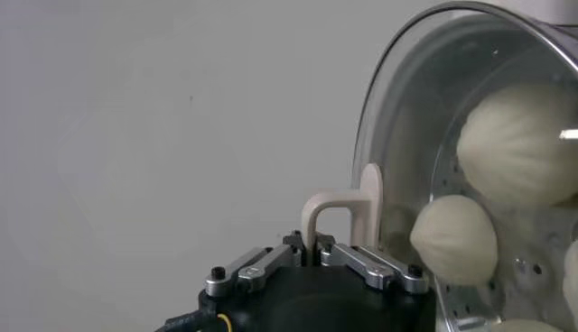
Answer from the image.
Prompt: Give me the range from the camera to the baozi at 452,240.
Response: 23 centimeters

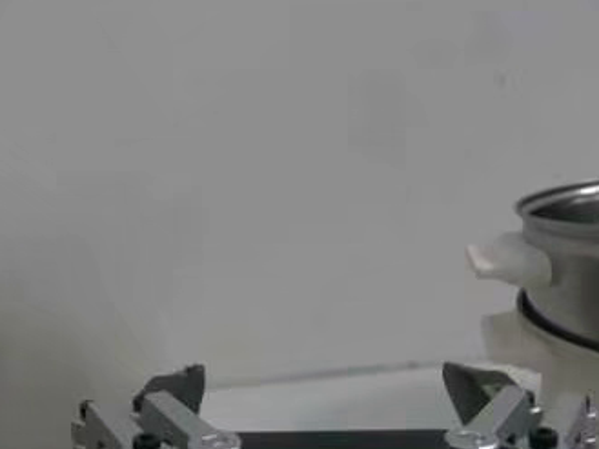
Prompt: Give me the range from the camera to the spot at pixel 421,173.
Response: 69 centimeters

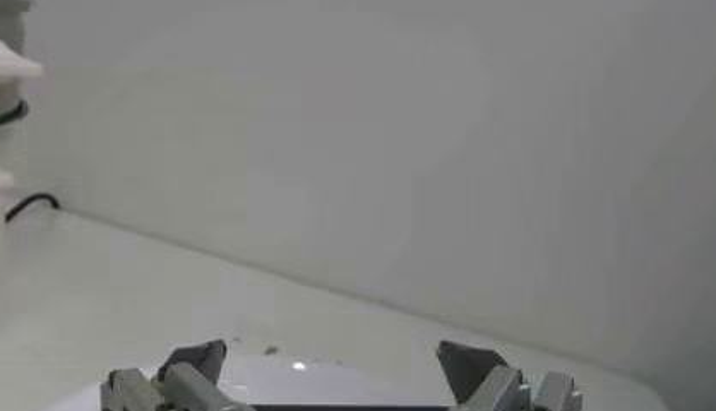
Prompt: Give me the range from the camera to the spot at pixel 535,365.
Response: 53 centimeters

